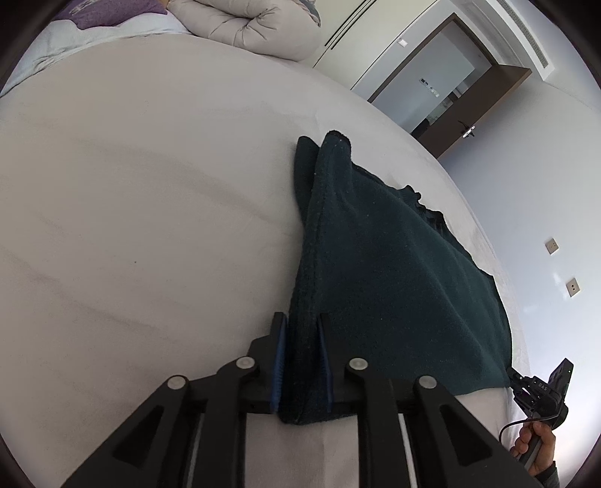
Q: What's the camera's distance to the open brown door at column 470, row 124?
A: 141.8 cm, roughly.
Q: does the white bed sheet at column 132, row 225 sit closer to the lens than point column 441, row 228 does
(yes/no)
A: yes
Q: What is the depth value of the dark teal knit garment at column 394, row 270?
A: Maybe 16.3 cm.
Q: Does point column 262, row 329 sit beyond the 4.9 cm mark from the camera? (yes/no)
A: yes
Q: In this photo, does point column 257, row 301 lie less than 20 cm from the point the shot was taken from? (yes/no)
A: yes
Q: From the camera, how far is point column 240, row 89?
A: Roughly 26.5 cm from the viewpoint.
